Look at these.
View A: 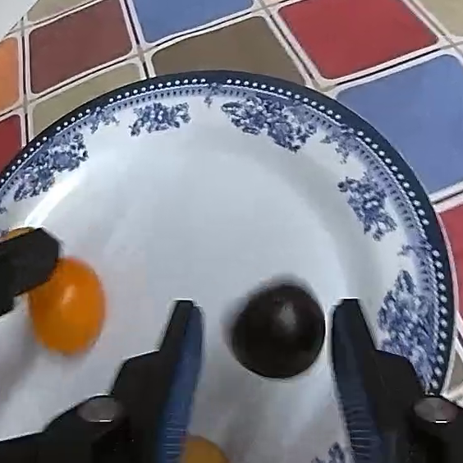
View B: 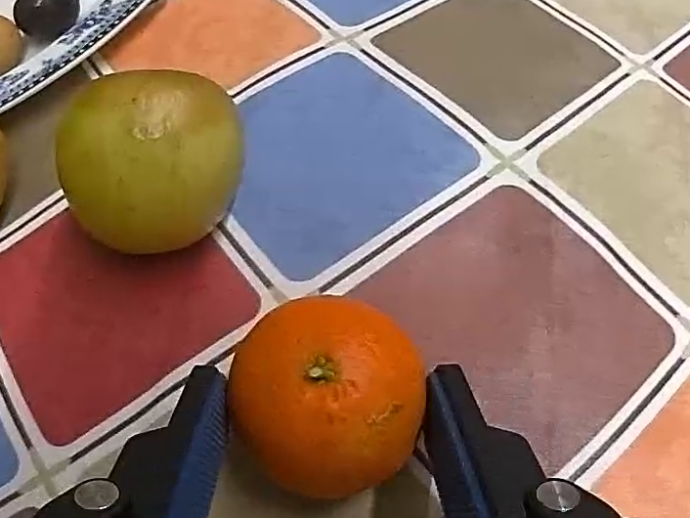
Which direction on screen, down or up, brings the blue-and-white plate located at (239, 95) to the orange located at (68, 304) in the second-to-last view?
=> Down.
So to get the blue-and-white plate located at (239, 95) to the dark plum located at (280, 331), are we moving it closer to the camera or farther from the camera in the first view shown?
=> Closer.
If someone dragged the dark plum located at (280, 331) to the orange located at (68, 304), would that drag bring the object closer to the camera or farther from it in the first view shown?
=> Farther.
